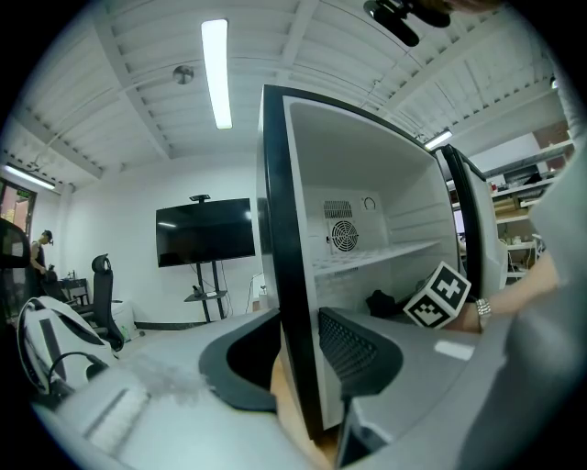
What's the distance to the cloth at (384, 303) from the camera position? (in cm) Number only.
Answer: 28.6
Work out how far the side wall at (280, 229) is from the camera's viewpoint. (in cm) Number only.
Answer: 10.4
The point at (260, 317) is how far from the camera? (in cm) Number only.
Answer: 8.0
